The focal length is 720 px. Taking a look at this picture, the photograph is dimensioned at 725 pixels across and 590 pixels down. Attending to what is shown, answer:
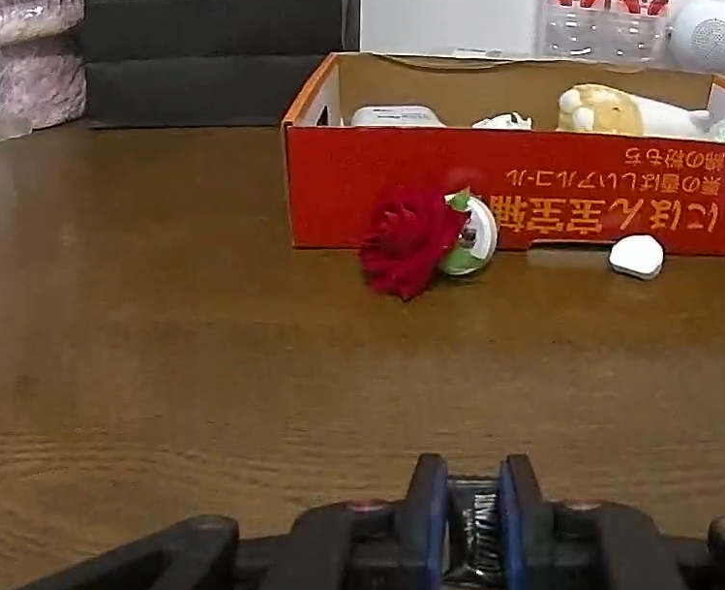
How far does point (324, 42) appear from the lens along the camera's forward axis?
599mm

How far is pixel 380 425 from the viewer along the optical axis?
0.266m

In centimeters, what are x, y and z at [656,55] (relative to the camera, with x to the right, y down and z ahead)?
(28.1, -23.6, 63.5)

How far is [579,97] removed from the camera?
0.506 metres

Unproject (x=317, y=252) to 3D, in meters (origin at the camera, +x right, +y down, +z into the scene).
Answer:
(-0.025, -0.023, 0.400)

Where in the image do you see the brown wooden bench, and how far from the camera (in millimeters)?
(93, 383), 293 millimeters

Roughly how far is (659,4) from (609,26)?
5.4 centimetres

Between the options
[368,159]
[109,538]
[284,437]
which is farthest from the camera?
[368,159]

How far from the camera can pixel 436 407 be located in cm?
27.6

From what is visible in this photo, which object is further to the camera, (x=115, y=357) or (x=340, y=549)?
(x=115, y=357)

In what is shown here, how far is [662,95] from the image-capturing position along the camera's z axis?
549mm

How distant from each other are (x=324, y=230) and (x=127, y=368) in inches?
5.51

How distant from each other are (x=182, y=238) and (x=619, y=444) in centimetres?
28.0

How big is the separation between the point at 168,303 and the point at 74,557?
16.3 cm

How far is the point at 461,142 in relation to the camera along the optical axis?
0.361 metres

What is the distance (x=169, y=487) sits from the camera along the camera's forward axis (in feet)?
0.784

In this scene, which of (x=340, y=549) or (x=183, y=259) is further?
(x=183, y=259)

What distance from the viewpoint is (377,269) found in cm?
35.0
